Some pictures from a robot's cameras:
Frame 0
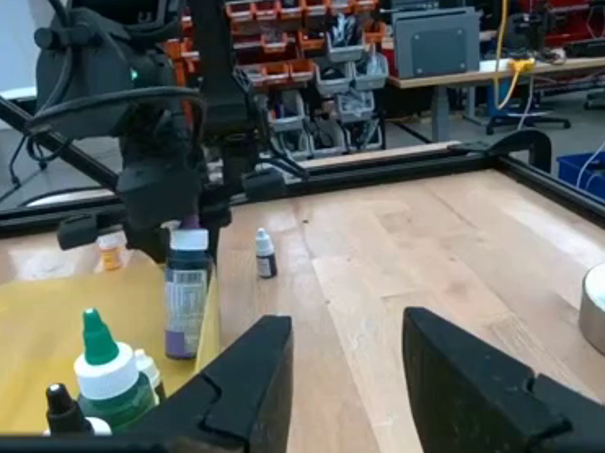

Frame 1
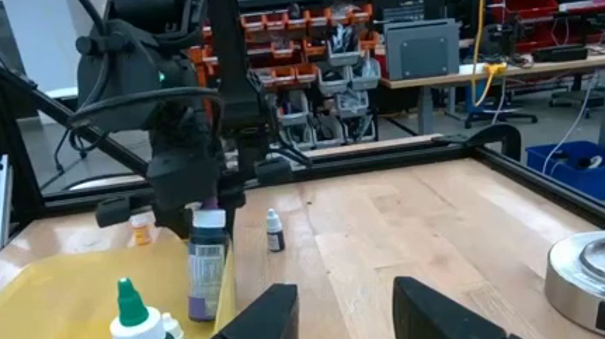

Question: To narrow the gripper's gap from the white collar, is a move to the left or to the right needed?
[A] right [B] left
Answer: B

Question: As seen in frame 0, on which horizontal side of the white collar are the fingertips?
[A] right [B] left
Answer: A

